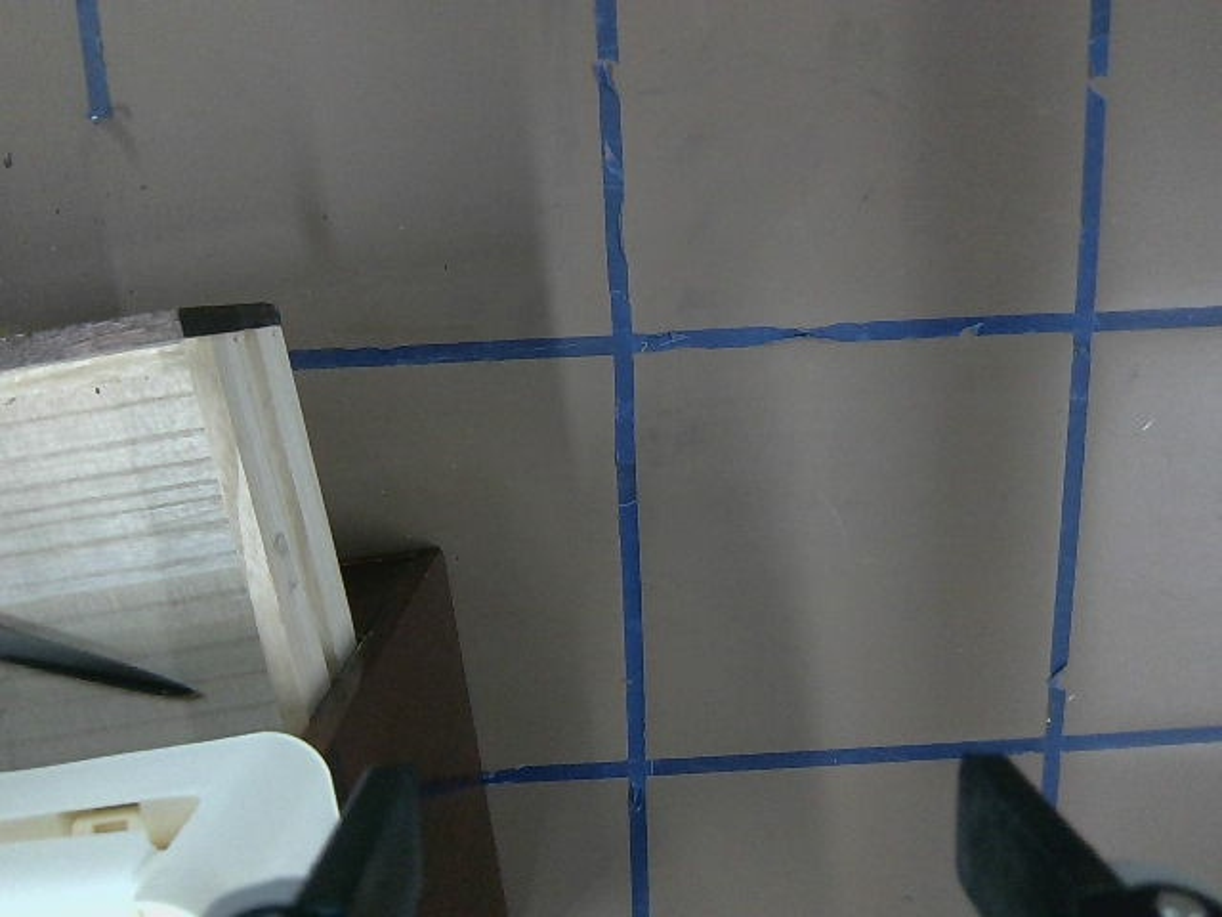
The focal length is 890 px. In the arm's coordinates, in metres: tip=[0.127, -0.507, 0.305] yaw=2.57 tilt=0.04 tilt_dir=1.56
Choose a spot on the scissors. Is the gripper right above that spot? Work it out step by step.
Scissors: pixel (23, 648)
Going straight down, the gripper lands at: (625, 481)
Offset right in the picture ≈ -0.242 m
Offset up in the picture ≈ -0.039 m
Picture right, in the arm's axes = (cos(yaw), sin(yaw)) = (cos(2.57), sin(2.57)) = (-0.841, 0.541)
Picture up, in the arm's axes = (-sin(yaw), cos(yaw)) = (-0.541, -0.841)
Move = offset right * picture right + offset up * picture up = -0.242 * (-0.841, 0.541) + (-0.039) * (-0.541, -0.841) = (0.225, -0.098) m
Target = tip + move = (0.127, -0.507) + (0.225, -0.098) = (0.352, -0.605) m
Distance to move = sqrt(0.225^2 + (-0.098)^2) = 0.245 m
Lined up (within 0.02 m)? 0.245 >= 0.02, so no
